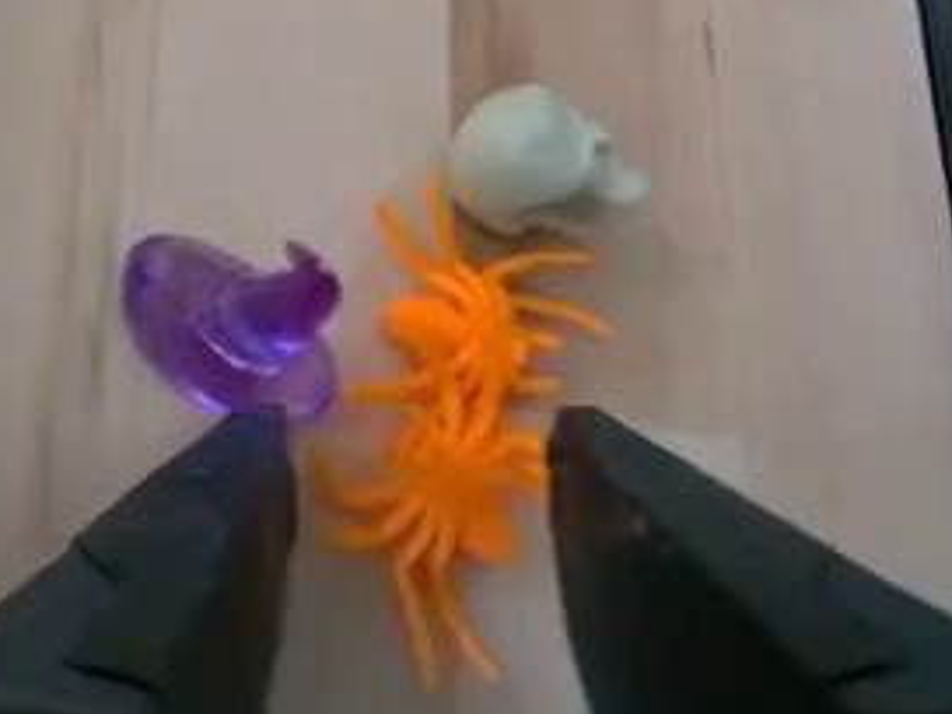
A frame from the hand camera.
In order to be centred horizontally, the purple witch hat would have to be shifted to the right.
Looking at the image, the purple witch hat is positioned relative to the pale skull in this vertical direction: down.
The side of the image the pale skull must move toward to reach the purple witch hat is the left.
